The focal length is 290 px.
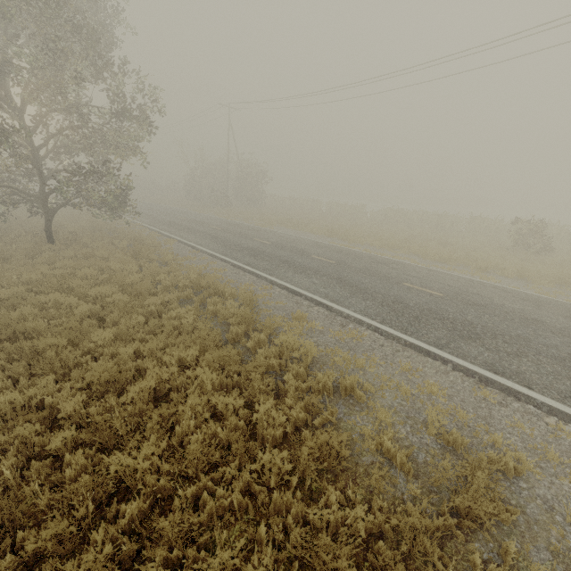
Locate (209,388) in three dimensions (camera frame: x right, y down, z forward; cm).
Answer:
(-142, 192, 532)

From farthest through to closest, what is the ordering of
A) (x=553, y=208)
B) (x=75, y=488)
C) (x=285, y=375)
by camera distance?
(x=553, y=208)
(x=285, y=375)
(x=75, y=488)

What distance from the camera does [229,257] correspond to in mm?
14297

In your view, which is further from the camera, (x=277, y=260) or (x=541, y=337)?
(x=277, y=260)

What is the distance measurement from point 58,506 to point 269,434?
2.77 m

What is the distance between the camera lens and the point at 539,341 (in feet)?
24.3

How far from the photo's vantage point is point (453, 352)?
273 inches

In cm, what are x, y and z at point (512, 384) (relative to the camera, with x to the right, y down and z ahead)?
(470, 206, 591)

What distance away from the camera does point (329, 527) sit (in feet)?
11.5

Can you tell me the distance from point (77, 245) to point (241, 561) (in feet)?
54.4

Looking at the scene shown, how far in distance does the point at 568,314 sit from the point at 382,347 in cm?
679

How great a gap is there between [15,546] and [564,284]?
727 inches

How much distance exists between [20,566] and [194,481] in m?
1.88

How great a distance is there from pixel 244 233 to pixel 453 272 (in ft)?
42.3

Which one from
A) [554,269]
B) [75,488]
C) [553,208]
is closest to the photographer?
[75,488]

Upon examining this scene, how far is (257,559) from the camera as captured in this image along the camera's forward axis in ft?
10.1

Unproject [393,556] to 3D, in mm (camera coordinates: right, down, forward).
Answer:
(1195, 2984, 3146)

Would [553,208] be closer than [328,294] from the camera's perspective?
No

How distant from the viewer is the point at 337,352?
696 centimetres

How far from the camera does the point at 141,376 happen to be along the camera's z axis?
20.6ft

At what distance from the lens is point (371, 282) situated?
11.2 metres

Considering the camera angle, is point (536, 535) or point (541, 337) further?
point (541, 337)
